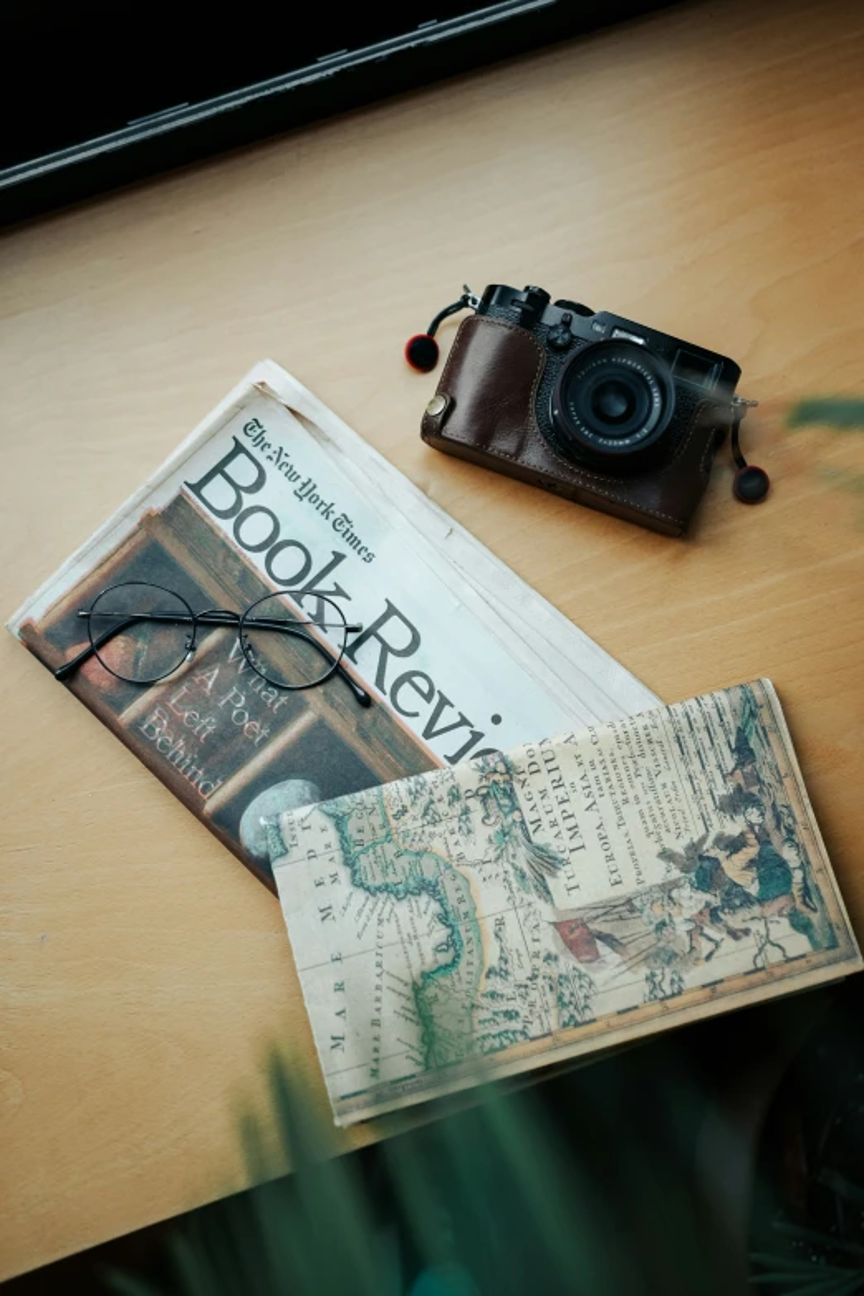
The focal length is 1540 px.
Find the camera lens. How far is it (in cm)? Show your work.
Location: (613, 399)
Endpoints: (556, 429), (669, 373)
Size in pixels = √((669 - 556)² + (429 - 373)²) = 126 px
True size ≈ 5.6 cm
Depth = focal length · true size / size in pixels = 1540 · 5.6 / 126 = 68.4 cm
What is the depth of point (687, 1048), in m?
0.866
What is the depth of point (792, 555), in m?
0.695
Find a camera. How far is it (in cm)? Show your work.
Location: (585, 406)
Endpoints: (429, 340), (714, 449)
Size in pixels = √((714 - 429)² + (449 - 340)²) = 305 px
True size ≈ 13.7 cm
Depth = focal length · true size / size in pixels = 1540 · 13.7 / 305 = 69.2 cm
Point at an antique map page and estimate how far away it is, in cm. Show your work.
Location: (555, 899)
Endpoints: (302, 974), (813, 825)
Size in pixels = √((813 - 302)² + (974 - 825)²) = 532 px
True size ≈ 23.0 cm
Depth = focal length · true size / size in pixels = 1540 · 23.0 / 532 = 66.6 cm
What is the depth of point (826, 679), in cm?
68.7
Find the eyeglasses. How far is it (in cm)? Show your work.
Location: (174, 628)
Endpoints: (88, 628), (343, 644)
Size in pixels = √((343 - 88)² + (644 - 628)²) = 256 px
True size ≈ 11.6 cm
Depth = focal length · true size / size in pixels = 1540 · 11.6 / 256 = 69.8 cm
